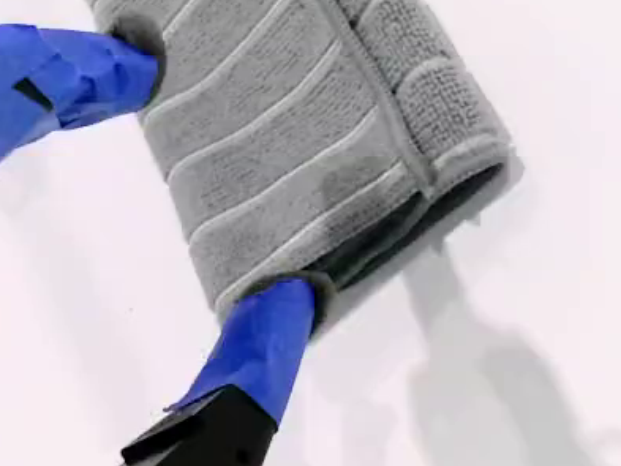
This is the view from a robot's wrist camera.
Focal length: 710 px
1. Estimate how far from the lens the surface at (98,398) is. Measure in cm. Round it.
about 30 cm
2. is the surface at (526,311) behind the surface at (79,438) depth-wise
nope
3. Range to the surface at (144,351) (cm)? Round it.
about 29 cm
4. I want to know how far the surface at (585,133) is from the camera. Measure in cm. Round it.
about 19 cm
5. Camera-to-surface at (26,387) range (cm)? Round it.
about 33 cm
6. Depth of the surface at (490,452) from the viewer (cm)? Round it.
about 22 cm
